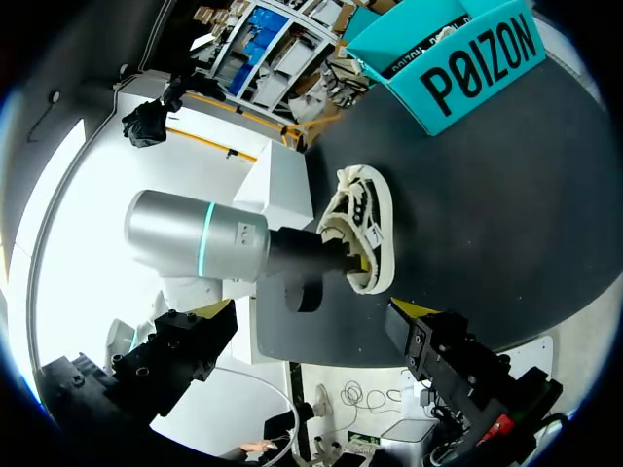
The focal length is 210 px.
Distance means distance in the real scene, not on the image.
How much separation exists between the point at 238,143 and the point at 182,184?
0.923m

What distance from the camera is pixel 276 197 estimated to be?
1.715ft

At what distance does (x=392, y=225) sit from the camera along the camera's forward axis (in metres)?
0.362

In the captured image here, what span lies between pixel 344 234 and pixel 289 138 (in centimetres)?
223.9

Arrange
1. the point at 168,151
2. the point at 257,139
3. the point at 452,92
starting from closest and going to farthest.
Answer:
the point at 452,92
the point at 168,151
the point at 257,139

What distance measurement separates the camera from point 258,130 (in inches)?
84.25

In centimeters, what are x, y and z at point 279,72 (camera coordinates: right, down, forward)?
(-35.8, -174.4, 174.3)

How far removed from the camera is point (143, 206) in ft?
0.579

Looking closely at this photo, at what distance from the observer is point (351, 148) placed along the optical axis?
510mm

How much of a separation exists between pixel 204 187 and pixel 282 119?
132.1 centimetres

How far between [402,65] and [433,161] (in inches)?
13.03

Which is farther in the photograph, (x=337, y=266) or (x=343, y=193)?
(x=343, y=193)

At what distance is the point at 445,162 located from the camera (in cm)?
29.0

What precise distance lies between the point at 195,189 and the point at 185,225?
1787 mm

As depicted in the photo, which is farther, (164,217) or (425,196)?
(425,196)

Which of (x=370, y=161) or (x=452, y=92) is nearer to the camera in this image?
(x=452, y=92)

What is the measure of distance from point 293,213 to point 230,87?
86.49 inches

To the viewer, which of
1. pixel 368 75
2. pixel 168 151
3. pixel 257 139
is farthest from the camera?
pixel 257 139

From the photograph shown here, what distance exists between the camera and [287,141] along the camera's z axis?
7.431ft

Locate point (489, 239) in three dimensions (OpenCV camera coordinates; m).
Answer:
(0.250, 0.012, 0.211)

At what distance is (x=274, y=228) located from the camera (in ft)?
1.922

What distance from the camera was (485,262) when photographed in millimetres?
209

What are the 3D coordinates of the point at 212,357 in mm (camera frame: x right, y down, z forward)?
(-49, 63, 79)
